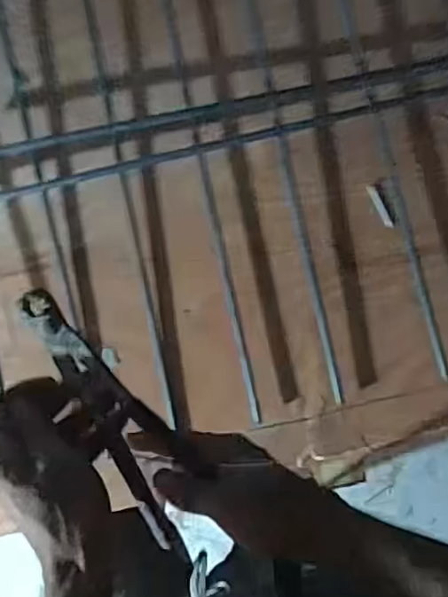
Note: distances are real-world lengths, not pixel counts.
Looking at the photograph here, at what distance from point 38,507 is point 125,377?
299mm

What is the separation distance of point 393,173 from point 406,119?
63mm

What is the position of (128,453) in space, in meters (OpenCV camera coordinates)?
(-0.072, 0.117, 0.429)

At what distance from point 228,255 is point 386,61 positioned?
287mm

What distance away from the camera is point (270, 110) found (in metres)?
0.667

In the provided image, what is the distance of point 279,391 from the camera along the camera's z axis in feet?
2.125

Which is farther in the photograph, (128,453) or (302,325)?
(302,325)

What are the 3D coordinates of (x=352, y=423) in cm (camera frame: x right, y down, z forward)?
(14.5, 14.2, 65.7)

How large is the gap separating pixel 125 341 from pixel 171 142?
22.9 cm

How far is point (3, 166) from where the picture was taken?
655 millimetres

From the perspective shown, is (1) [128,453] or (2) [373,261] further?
(2) [373,261]

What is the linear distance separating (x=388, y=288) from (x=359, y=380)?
4.22 inches

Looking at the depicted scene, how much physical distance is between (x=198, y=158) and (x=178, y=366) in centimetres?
23.2

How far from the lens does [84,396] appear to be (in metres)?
0.416

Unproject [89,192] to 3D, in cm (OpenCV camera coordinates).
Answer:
(-15.1, -11.8, 65.5)

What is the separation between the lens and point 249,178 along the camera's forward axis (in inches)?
26.12

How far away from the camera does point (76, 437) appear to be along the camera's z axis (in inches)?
15.98

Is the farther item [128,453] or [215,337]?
[215,337]

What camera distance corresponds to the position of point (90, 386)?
0.419m

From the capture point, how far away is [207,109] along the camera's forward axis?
2.202 ft

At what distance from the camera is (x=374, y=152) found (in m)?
0.677
